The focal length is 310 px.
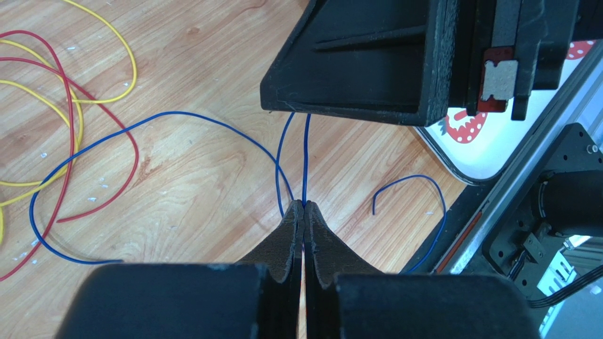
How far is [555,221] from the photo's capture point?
30.0 cm

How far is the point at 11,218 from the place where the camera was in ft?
0.620

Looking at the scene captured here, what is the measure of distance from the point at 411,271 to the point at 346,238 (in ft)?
0.229

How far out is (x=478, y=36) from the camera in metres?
0.093

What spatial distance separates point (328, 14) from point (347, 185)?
170 millimetres

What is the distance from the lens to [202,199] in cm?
22.4

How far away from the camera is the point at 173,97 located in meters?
0.224

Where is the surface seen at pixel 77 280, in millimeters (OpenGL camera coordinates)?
(-148, -70, -196)

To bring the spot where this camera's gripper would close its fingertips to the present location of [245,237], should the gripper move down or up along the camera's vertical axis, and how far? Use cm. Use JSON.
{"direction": "down", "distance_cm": 3.0}

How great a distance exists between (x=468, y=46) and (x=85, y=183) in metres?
0.230

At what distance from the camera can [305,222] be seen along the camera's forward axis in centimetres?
11.2

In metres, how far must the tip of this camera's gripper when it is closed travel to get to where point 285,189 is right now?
0.096

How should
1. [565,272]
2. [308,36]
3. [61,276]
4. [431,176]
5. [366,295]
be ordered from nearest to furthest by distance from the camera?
[366,295]
[308,36]
[61,276]
[431,176]
[565,272]

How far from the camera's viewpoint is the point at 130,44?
219mm

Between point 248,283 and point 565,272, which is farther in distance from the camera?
point 565,272

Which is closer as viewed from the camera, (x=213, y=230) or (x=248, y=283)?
(x=248, y=283)

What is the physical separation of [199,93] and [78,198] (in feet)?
0.355

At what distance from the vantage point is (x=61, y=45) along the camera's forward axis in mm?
205

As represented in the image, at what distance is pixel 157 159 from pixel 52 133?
66 mm

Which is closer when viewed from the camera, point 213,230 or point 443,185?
point 213,230

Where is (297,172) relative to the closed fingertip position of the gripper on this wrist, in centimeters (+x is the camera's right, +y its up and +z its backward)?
(-0.6, 1.9, -9.9)

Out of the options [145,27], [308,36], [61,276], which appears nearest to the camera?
[308,36]

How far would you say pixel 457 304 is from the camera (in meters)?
0.031

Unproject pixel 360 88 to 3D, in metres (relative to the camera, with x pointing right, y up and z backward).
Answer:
(0.019, 0.029, -0.104)

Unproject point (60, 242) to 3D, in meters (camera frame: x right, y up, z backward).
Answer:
(-0.159, -0.045, -0.195)

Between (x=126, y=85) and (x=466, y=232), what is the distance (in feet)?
1.041

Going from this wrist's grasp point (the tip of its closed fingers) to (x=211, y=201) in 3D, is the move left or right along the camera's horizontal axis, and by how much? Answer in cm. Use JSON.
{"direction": "left", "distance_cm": 6.9}
